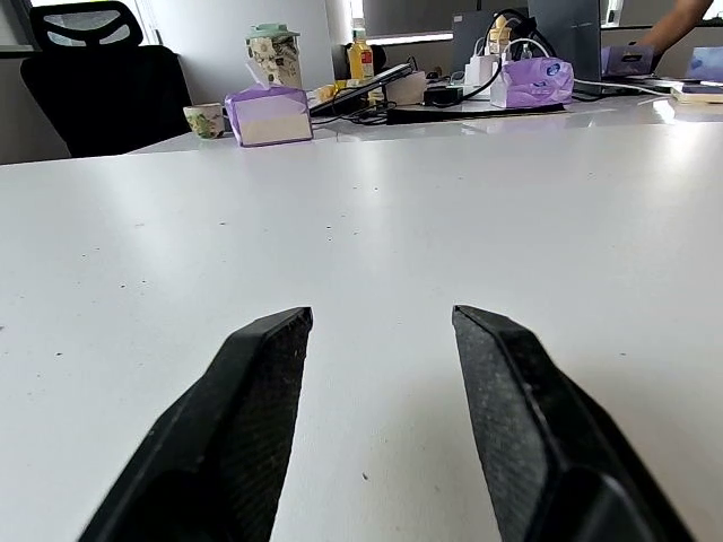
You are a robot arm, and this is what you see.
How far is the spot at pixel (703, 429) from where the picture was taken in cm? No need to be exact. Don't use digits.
ten centimetres
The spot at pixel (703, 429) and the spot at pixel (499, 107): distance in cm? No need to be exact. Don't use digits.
sixty-five centimetres
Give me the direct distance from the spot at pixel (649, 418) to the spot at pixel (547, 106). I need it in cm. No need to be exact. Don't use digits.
sixty-four centimetres
